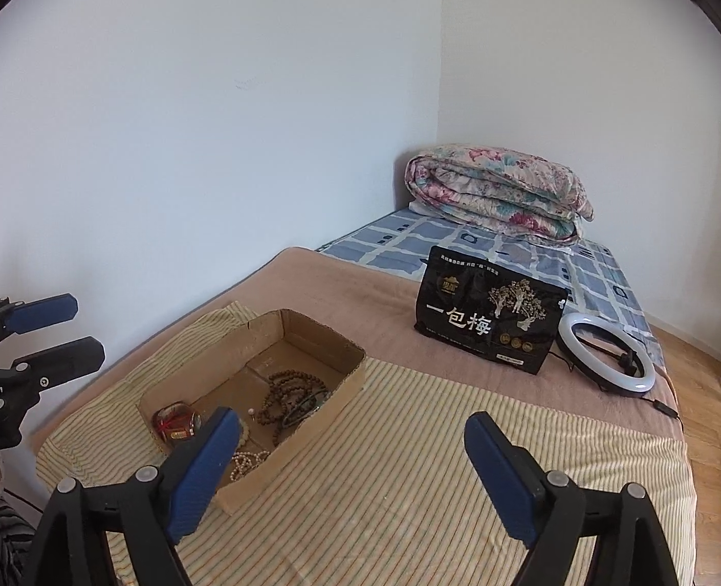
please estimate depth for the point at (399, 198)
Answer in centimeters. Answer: 131.8
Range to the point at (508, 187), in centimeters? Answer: 104.3
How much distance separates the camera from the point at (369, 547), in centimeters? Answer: 23.1
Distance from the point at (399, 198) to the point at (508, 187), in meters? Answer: 0.471
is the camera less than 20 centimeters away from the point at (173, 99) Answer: No
